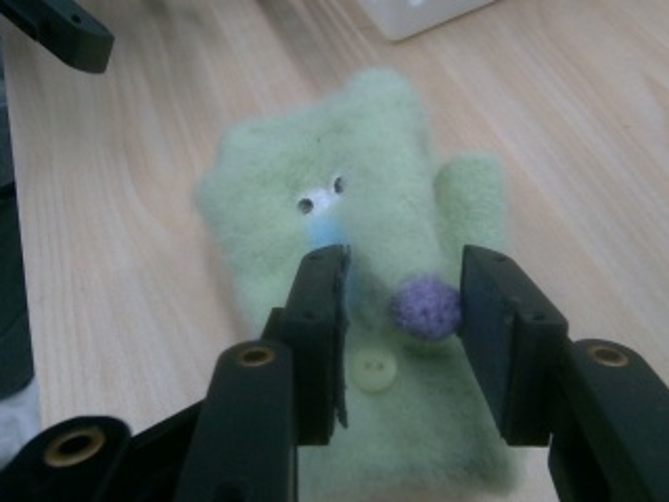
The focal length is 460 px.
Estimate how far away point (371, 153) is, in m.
0.12
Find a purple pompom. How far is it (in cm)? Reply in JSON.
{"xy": [423, 308], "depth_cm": 9.9}
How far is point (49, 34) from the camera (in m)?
0.16
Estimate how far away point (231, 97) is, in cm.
20.3
